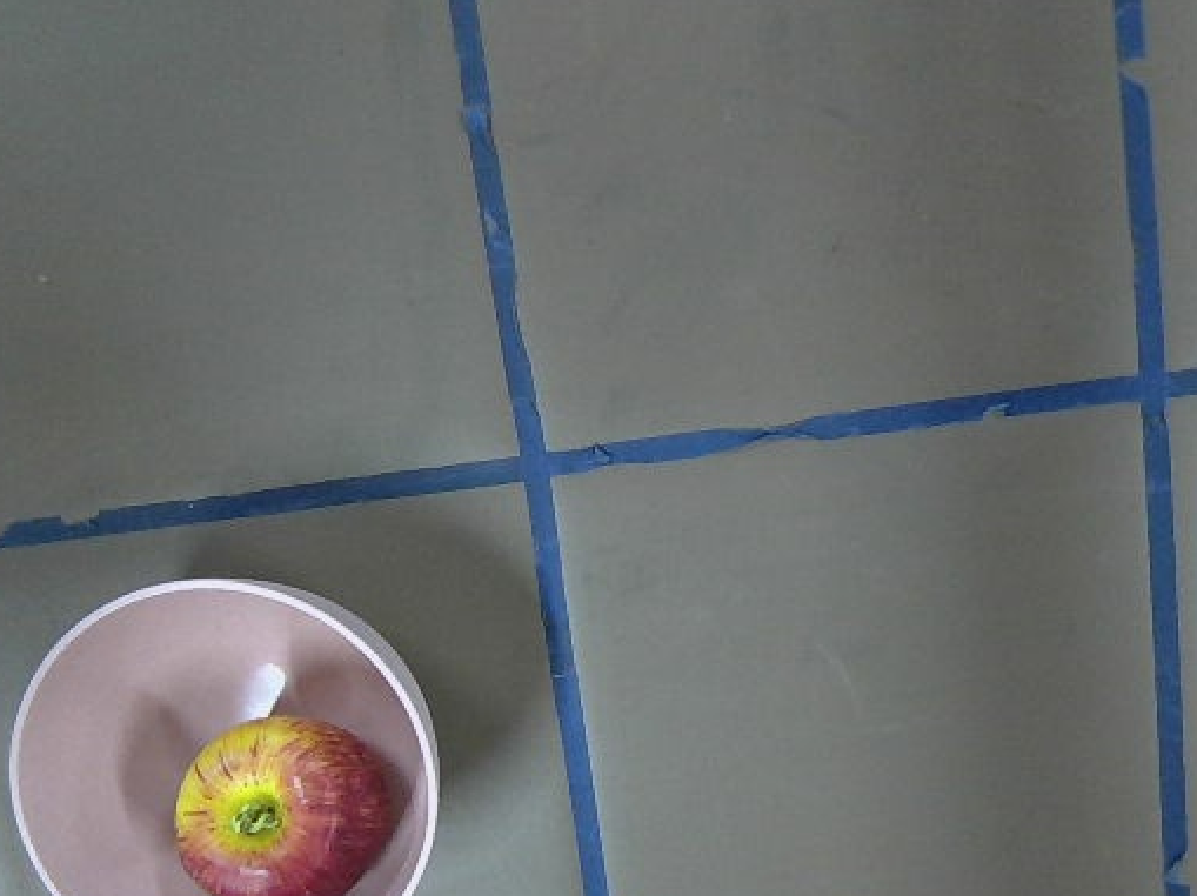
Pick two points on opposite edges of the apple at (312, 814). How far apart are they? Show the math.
Physical size: about 7.6 cm
Edge pixels: (175, 814), (393, 814)
Size in pixels = 393 - 175 = 218 px
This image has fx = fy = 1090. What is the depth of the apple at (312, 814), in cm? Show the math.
Distance = focal length * physical size / size in pixels = 1090 * 7.6 / 218 = 38.0 cm
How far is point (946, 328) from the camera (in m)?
0.410
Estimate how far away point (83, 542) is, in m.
0.432
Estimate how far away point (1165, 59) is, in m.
0.392
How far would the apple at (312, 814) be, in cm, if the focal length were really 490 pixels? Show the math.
Distance = focal length * physical size / size in pixels = 490 * 7.6 / 218 = 17.1 cm
